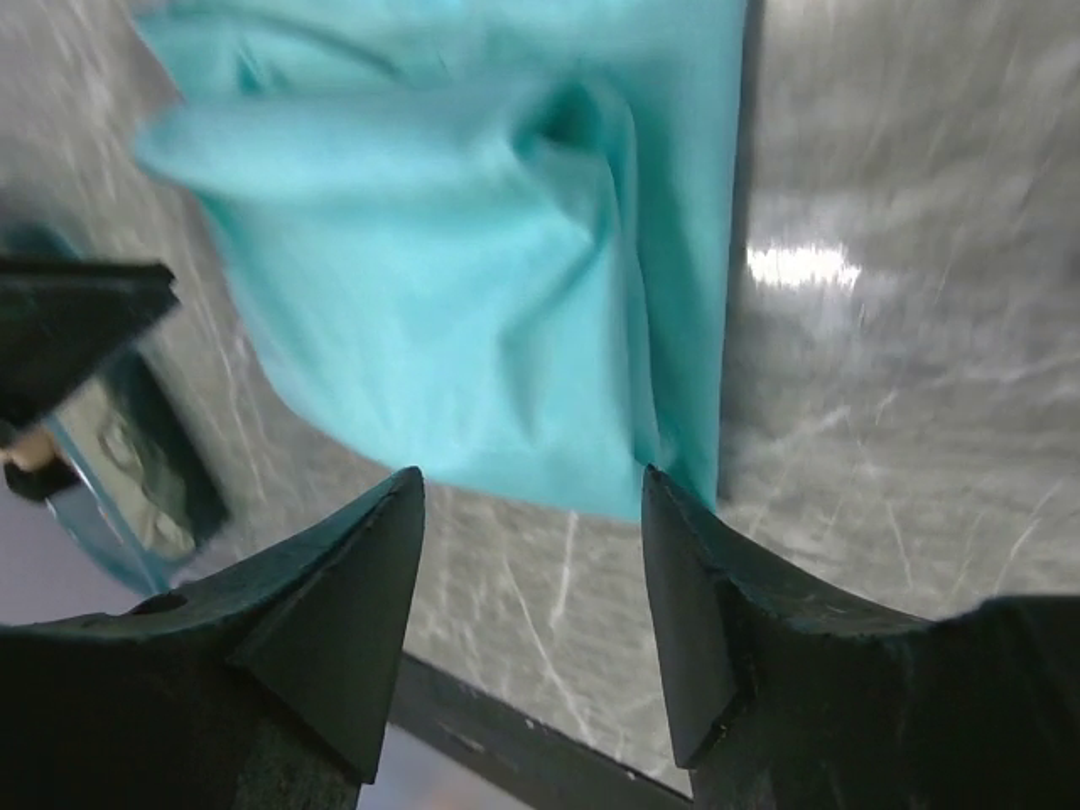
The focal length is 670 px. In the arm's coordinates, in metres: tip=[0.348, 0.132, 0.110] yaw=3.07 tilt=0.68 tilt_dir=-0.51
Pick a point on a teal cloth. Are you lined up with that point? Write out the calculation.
Teal cloth: pixel (466, 198)
Where the gripper would land if lowered vertically: (708, 328)
Offset right in the picture ≈ -0.054 m
Offset up in the picture ≈ 0.043 m
Picture right, in the arm's axes = (cos(yaw), sin(yaw)) = (cos(3.07), sin(3.07)) = (-0.997, 0.072)
Picture up, in the arm's axes = (-sin(yaw), cos(yaw)) = (-0.072, -0.997)
Move = offset right × picture right + offset up × picture up = -0.054 × (-0.997, 0.072) + 0.043 × (-0.072, -0.997) = (0.051, -0.047) m
New position = tip + move = (0.348, 0.132) + (0.051, -0.047) = (0.399, 0.085) m
Length of the move = √(0.051² + (-0.047)²) = 0.069 m
Lined up (within 0.02 m)? 0.069 ≥ 0.02, so no
